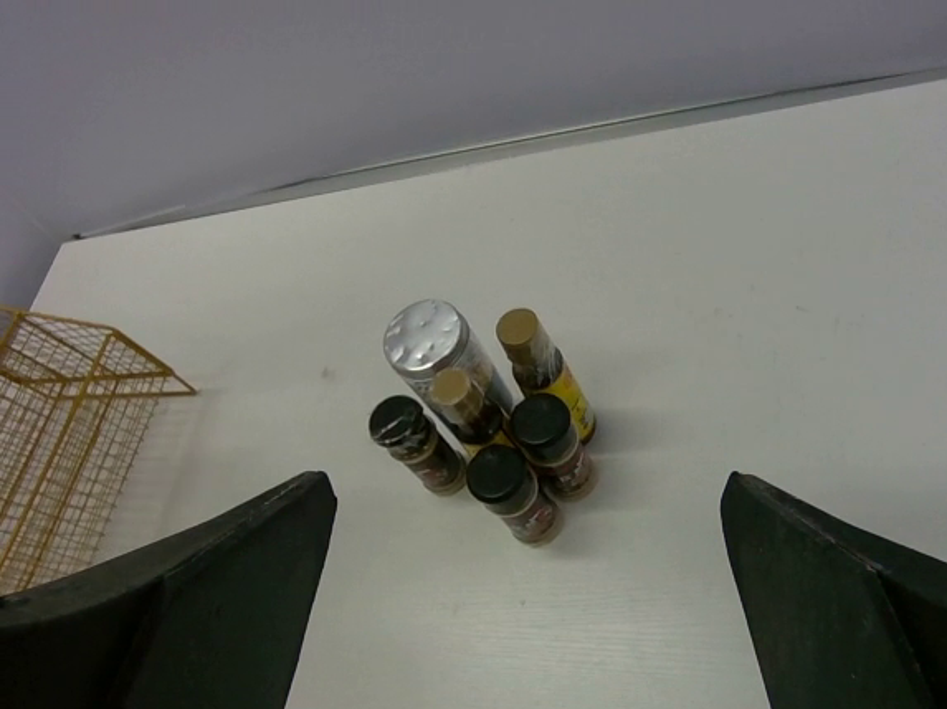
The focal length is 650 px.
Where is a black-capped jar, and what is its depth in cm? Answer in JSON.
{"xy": [541, 420], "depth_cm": 42.6}
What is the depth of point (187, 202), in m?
0.888
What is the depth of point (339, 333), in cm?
66.1
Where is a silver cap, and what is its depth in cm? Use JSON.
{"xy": [423, 337], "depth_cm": 42.9}
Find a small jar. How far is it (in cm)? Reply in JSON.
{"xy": [501, 480], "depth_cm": 41.5}
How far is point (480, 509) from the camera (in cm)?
52.4
